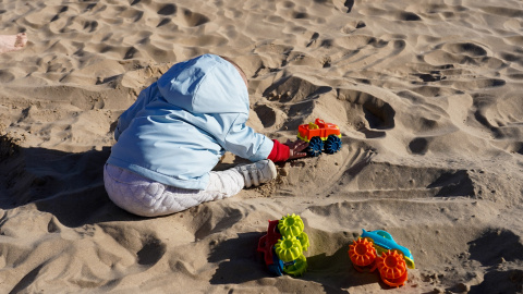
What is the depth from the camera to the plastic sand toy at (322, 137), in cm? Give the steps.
Edges: (297, 136), (341, 136)
Real span parallel to the image plane ≈ 28.6 cm
Span in pixels = 341 − 297 = 44 px
Focal length ≈ 510 px
Depth = focal length × real span / span in pixels = 510 × 28.6 / 44 = 331.5 cm
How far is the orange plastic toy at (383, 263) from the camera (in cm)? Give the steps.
Edges: (348, 245), (407, 277)
Real span parallel to the image plane ≈ 28.6 cm
Span in pixels = √((407 − 348)² + (277 − 245)²) = 67 px
Depth = focal length × real span / span in pixels = 510 × 28.6 / 67 = 217.7 cm
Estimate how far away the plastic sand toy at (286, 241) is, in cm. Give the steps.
Edges: (292, 213), (292, 276)
Real span parallel to the image plane ≈ 28.3 cm
Span in pixels = 276 − 213 = 63 px
Depth = focal length × real span / span in pixels = 510 × 28.3 / 63 = 229.1 cm
